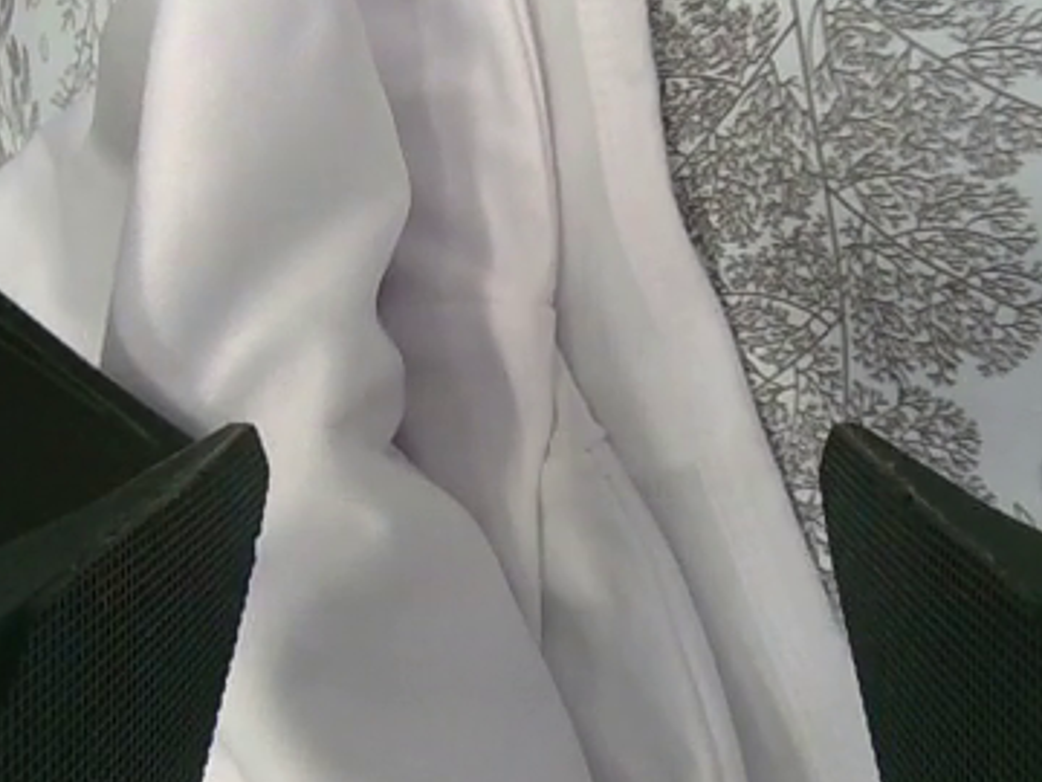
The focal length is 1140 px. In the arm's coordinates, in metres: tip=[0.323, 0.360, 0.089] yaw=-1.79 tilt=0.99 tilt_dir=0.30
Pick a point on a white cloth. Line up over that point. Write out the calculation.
White cloth: at (539, 737)
Going straight down, the gripper lands at: (777, 390)
Error right in the picture: about -0.029 m
Error up in the picture: about -0.061 m
Picture right, in the arm's axes = (cos(yaw), sin(yaw)) = (cos(-1.79), sin(-1.79)) = (-0.217, -0.976)
Picture up, in the arm's axes = (-sin(yaw), cos(yaw)) = (0.976, -0.217)
Move = error right * picture right + error up * picture up = -0.029 * (-0.217, -0.976) + (-0.061) * (0.976, -0.217) = (-0.053, 0.042) m
Target = tip + move = (0.323, 0.360) + (-0.053, 0.042) = (0.270, 0.402) m
Distance to move = sqrt((-0.053)^2 + 0.042^2) = 0.068 m
Lined up before moving (within 0.02 m)? 0.068 >= 0.02, so no
